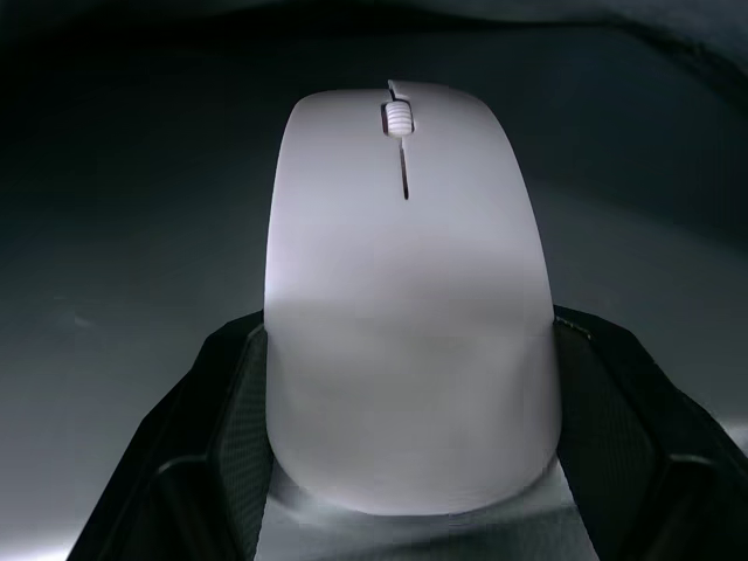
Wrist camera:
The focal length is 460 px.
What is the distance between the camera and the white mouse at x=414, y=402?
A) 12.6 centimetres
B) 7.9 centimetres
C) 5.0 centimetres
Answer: B
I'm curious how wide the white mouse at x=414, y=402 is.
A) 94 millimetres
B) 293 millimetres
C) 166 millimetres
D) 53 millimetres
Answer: D
